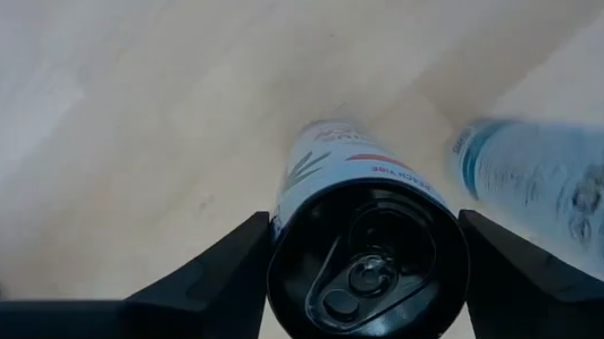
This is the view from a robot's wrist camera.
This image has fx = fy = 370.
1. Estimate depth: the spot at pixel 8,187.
About 0.261 m.
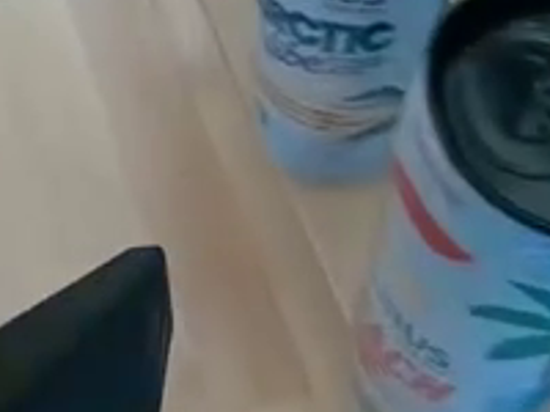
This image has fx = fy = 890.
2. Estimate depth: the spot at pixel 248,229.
About 0.465 m.
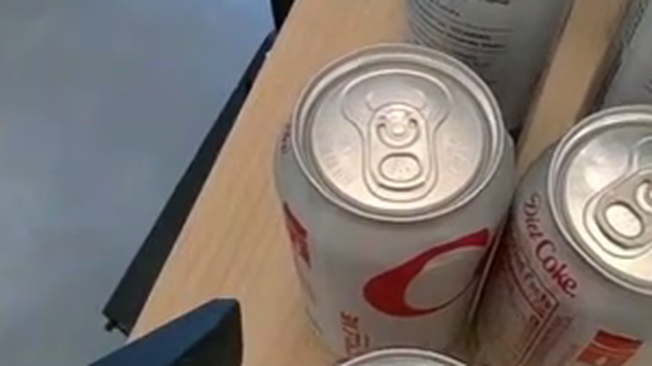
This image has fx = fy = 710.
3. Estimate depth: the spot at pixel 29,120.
About 1.539 m.
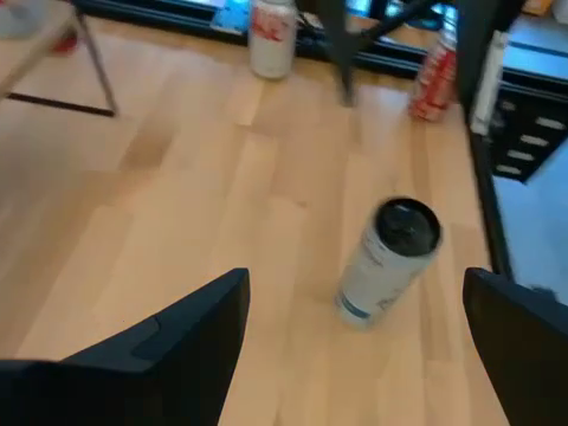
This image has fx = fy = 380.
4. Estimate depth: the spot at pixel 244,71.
About 0.613 m.
